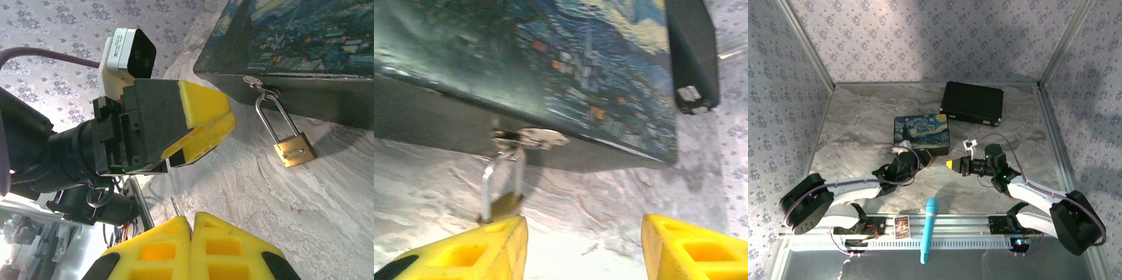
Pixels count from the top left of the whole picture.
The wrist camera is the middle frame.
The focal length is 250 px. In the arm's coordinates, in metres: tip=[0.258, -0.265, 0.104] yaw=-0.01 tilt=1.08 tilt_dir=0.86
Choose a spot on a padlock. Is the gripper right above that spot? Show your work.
Padlock: pixel (505, 200)
Spot straight below the gripper: (467, 221)
Error right in the picture ~ 0.010 m
Error up in the picture ~ 0.012 m
Picture right, in the arm's axes = (cos(yaw), sin(yaw)) = (cos(-0.01), sin(-0.01)) = (1.000, -0.010)
Picture up, in the arm's axes = (-sin(yaw), cos(yaw)) = (0.010, 1.000)
Move = error right * picture right + error up * picture up = 0.010 * (1.000, -0.010) + 0.012 * (0.010, 1.000) = (0.010, 0.012) m
Goal = tip + move = (0.258, -0.265) + (0.010, 0.012) = (0.268, -0.253) m
Length of the move = sqrt(0.010**2 + 0.012**2) = 0.016 m
Lined up (within 0.02 m)? 0.016 < 0.02, so yes
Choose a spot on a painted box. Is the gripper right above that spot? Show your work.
Painted box: pixel (564, 56)
Spot straight below the gripper: (467, 221)
Error right in the picture ~ -0.009 m (as if seen from straight overhead; perspective puts the point's pixel right of the landing spot)
Error up in the picture ~ 0.070 m
Picture right, in the arm's axes = (cos(yaw), sin(yaw)) = (cos(-0.01), sin(-0.01)) = (1.000, -0.010)
Picture up, in the arm's axes = (-sin(yaw), cos(yaw)) = (0.010, 1.000)
Move = error right * picture right + error up * picture up = -0.009 * (1.000, -0.010) + 0.070 * (0.010, 1.000) = (-0.008, 0.070) m
Goal = tip + move = (0.258, -0.265) + (-0.008, 0.070) = (0.250, -0.195) m
Length of the move = sqrt((-0.008)**2 + 0.070**2) = 0.070 m
Lined up (within 0.02 m)? 0.070 >= 0.02, so no
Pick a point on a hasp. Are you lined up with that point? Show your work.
Hasp: pixel (531, 135)
Spot straight below the gripper: (467, 221)
Error right in the picture ~ -0.016 m (as if seen from straight overhead; perspective puts the point's pixel right of the landing spot)
Error up in the picture ~ 0.035 m
Picture right, in the arm's axes = (cos(yaw), sin(yaw)) = (cos(-0.01), sin(-0.01)) = (1.000, -0.010)
Picture up, in the arm's axes = (-sin(yaw), cos(yaw)) = (0.010, 1.000)
Move = error right * picture right + error up * picture up = -0.016 * (1.000, -0.010) + 0.035 * (0.010, 1.000) = (-0.016, 0.035) m
Goal = tip + move = (0.258, -0.265) + (-0.016, 0.035) = (0.242, -0.230) m
Length of the move = sqrt((-0.016)**2 + 0.035**2) = 0.038 m
Lined up (within 0.02 m)? 0.038 >= 0.02, so no
